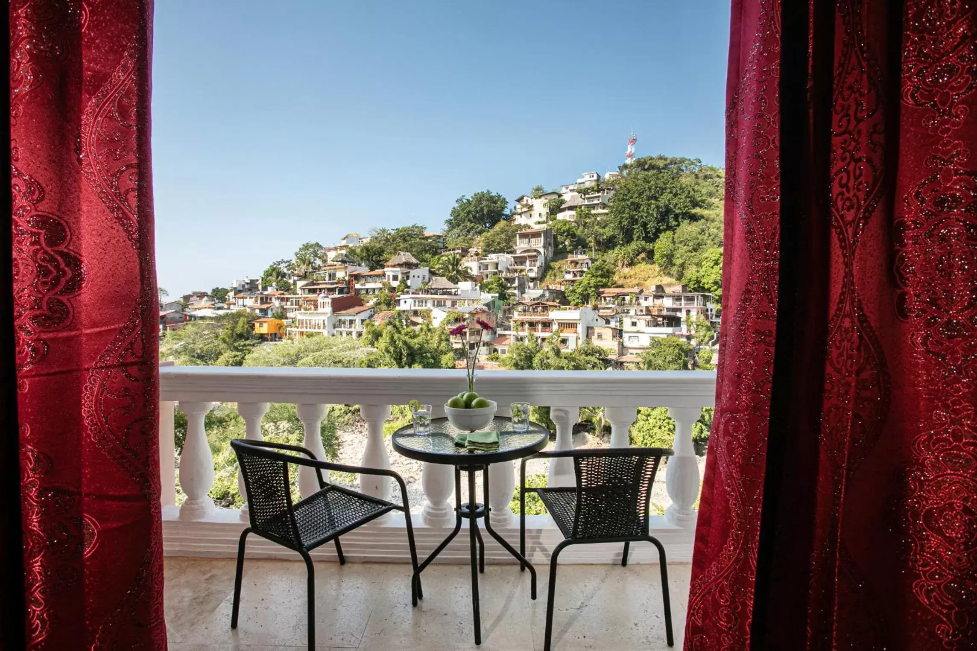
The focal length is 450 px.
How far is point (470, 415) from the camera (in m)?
1.562
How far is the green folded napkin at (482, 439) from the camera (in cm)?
147.9
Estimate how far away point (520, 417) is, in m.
1.665
